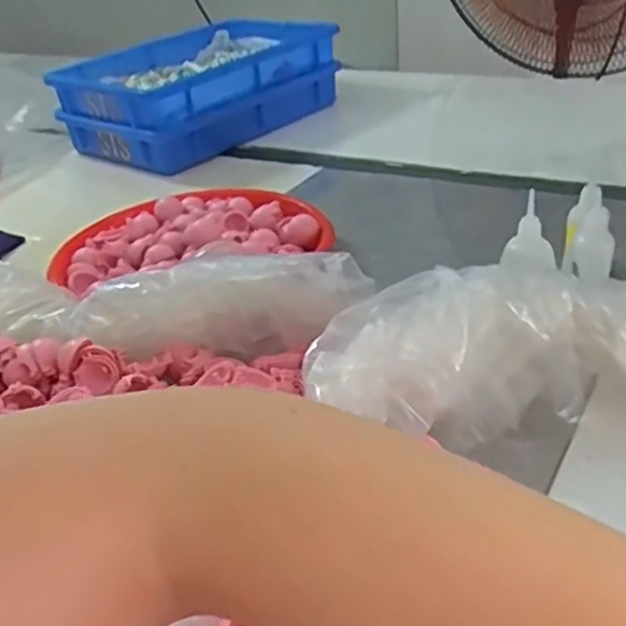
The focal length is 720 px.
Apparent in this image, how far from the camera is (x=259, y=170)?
897mm

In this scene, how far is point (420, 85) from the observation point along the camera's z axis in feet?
3.420

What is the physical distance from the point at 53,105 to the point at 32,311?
58.1 cm

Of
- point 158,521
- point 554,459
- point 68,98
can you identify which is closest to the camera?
point 158,521

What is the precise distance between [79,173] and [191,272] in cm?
53.5

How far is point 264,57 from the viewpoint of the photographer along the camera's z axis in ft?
3.209

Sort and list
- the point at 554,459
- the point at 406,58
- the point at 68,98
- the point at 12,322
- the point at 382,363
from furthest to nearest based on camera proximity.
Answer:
the point at 406,58, the point at 68,98, the point at 12,322, the point at 554,459, the point at 382,363

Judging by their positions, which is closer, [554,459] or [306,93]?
[554,459]

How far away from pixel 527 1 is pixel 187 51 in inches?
23.38

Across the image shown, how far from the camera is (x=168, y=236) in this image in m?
0.690

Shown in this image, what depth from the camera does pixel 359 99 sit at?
3.316 feet

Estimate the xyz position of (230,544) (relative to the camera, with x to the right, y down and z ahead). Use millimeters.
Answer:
(-22, 62, 193)

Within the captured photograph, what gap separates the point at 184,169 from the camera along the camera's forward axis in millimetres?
950

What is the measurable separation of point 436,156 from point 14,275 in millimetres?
708

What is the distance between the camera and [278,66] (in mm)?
1004

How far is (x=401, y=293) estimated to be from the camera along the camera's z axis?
420 mm

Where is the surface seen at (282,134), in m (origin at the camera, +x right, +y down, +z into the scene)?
(-0.042, -0.242, 0.987)

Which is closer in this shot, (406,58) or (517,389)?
(517,389)

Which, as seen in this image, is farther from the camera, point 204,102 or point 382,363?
point 204,102

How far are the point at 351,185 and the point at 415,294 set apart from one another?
17.88 inches

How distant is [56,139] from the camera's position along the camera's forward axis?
107.7 centimetres

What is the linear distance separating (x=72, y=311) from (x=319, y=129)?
0.576 meters

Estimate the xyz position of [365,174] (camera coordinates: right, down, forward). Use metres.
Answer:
(0.062, -0.165, 0.867)
